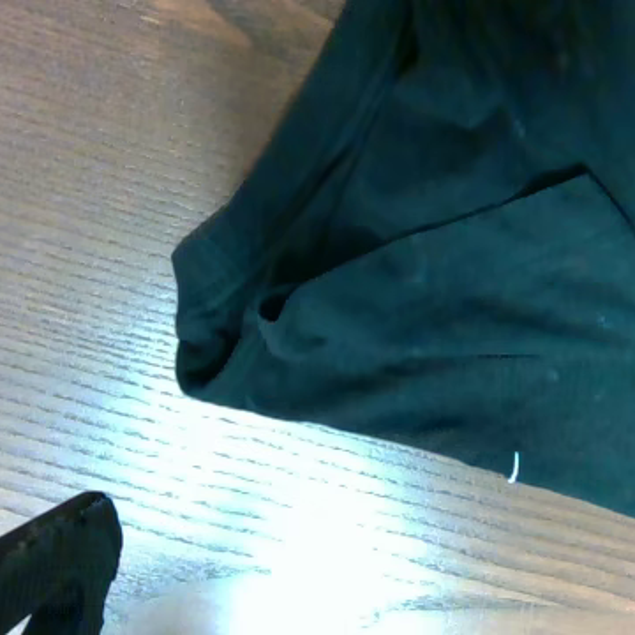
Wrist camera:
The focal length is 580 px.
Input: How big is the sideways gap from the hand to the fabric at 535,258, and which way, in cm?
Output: Best guess: 5.4 centimetres to the right.
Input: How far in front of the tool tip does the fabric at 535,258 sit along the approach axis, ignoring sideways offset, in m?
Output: The fabric at 535,258 is 0.129 metres ahead.
